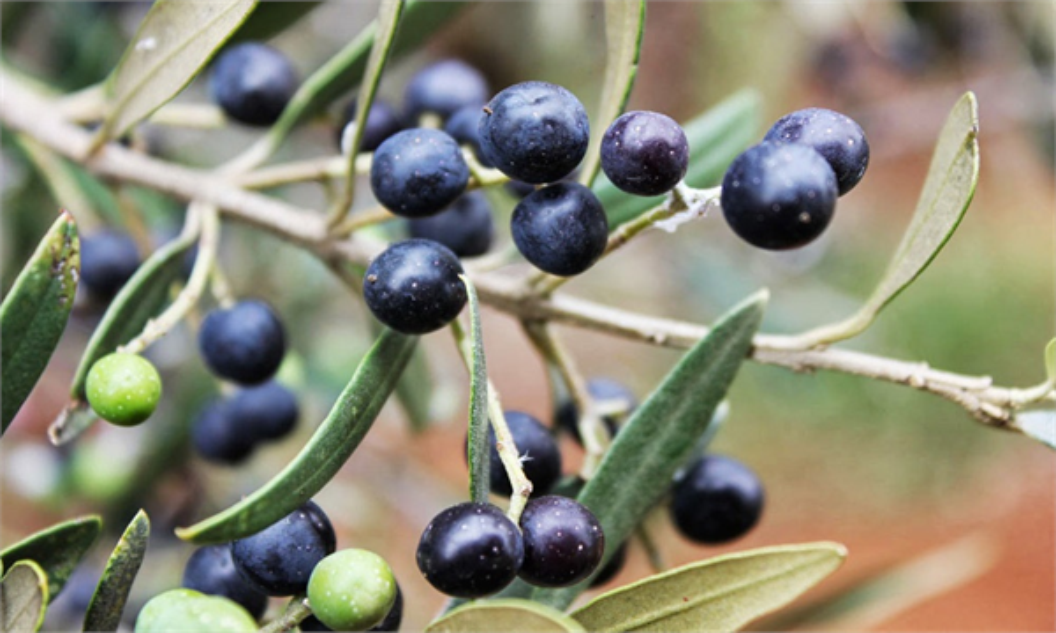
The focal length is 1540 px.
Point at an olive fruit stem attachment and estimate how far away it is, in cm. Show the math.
Location: (498, 431)
Opposite edges: (456, 319), (520, 521)
Size in pixels = √((520 - 456)² + (521 - 319)²) = 212 px
Real size ≈ 2.5 cm
Distance from the camera = focal length · real size / size in pixels = 1540 · 2.5 / 212 = 18.2 cm
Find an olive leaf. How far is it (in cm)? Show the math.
Location: (662, 435)
Opposite edges: (546, 603), (764, 291)
Size in pixels = √((764 - 546)² + (603 - 291)²) = 381 px
Real size ≈ 5.1 cm
Distance from the camera = focal length · real size / size in pixels = 1540 · 5.1 / 381 = 20.6 cm
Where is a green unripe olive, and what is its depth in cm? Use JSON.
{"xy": [124, 389], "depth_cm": 19.3}
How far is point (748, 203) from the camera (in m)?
0.17
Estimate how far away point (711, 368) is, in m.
0.20
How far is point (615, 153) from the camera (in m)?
0.18
